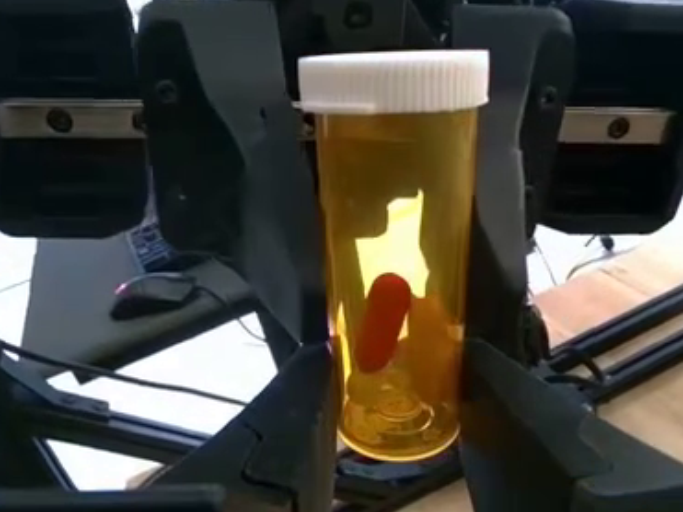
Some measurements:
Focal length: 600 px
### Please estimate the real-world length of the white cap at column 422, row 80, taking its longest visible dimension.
2.6 centimetres

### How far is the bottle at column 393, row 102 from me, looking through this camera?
7.9 centimetres

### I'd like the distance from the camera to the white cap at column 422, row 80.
7.8 centimetres

